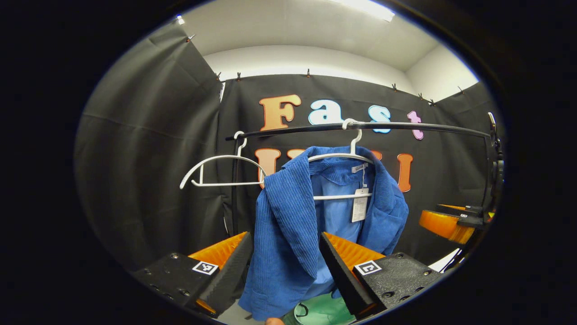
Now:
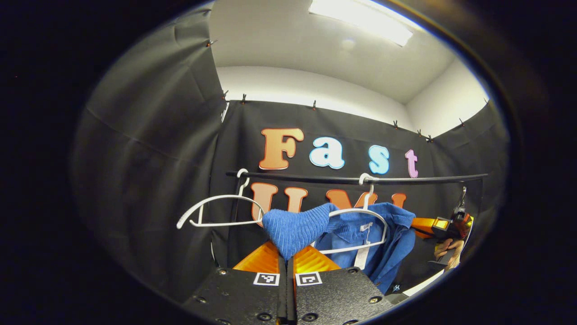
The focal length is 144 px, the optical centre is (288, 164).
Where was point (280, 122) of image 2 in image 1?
[276, 91]
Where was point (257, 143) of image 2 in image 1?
[256, 114]
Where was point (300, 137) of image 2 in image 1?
[297, 102]
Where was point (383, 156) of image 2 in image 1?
[384, 115]
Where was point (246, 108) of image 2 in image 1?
[242, 84]
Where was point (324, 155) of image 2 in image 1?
[323, 116]
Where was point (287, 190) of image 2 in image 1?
[290, 152]
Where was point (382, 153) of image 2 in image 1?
[382, 113]
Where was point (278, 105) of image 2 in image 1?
[272, 77]
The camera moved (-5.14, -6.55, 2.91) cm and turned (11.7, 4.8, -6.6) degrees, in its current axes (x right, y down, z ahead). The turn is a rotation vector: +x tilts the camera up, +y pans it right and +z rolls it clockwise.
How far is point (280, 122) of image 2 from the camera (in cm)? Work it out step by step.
In image 1: (276, 91)
Lens distortion: too large to triangulate
Estimated depth ≈ 95.7 cm
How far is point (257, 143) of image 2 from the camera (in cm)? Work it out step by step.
In image 1: (256, 114)
Lens distortion: too large to triangulate
Estimated depth ≈ 89.0 cm
